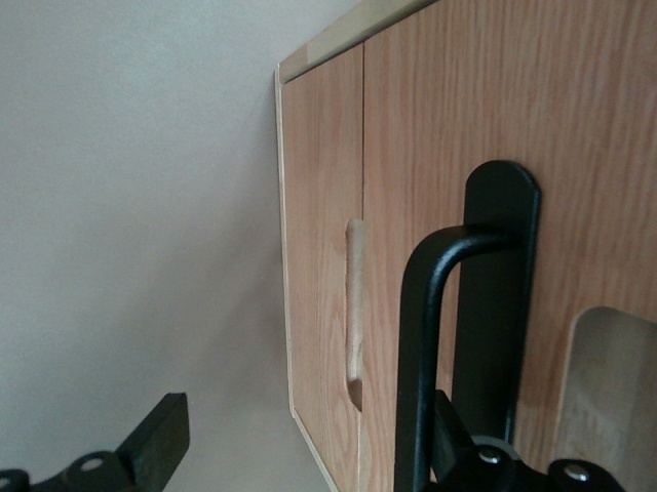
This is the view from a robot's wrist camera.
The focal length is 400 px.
The side of the gripper that the black handle near x=426, y=350 is on is the right.
The up/down offset of the black handle near x=426, y=350 from the tool axis, in the gripper's own frame, is 2.9 cm up.
As far as I can tell, the black handle near x=426, y=350 is 12.3 cm from the camera.
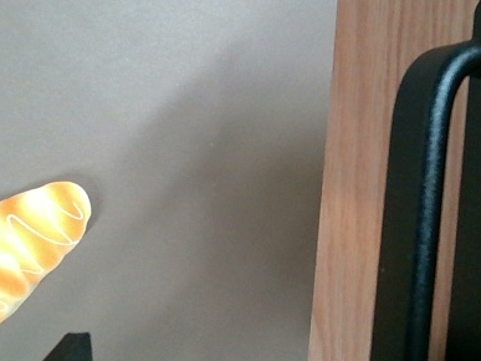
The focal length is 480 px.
The side of the gripper that the thin black U-shaped handle near x=418, y=229 is on is the right.
The up/down offset of the thin black U-shaped handle near x=418, y=229 from the tool axis, in the gripper's own frame, is 4.8 cm up.
As far as I can tell, the thin black U-shaped handle near x=418, y=229 is 10.1 cm from the camera.
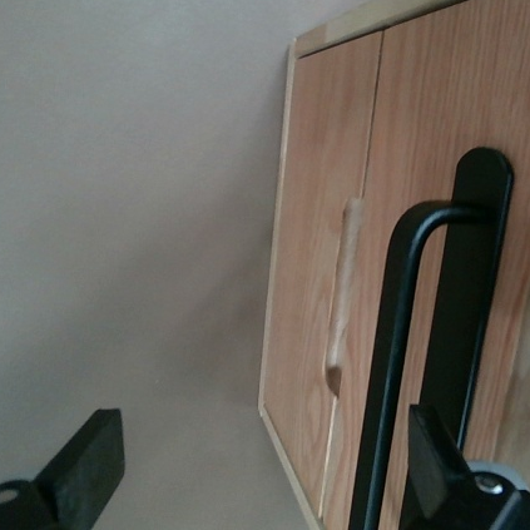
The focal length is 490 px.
The side of the gripper that the black handle near x=460, y=342 is on is the right.
The up/down offset of the black handle near x=460, y=342 from the tool axis, in the gripper's own frame, is 0.7 cm up.
As far as I can tell, the black handle near x=460, y=342 is 18.7 cm from the camera.
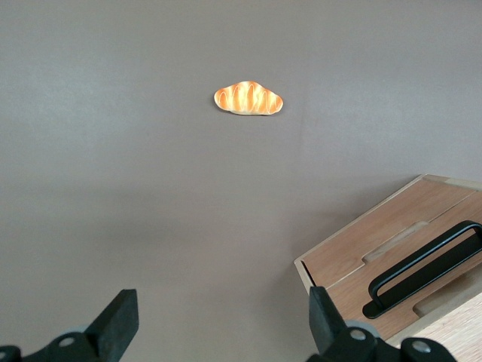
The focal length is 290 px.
The side of the gripper that the top drawer near x=346, y=257 is on is the right.
As far as I can tell, the top drawer near x=346, y=257 is 52.0 cm from the camera.
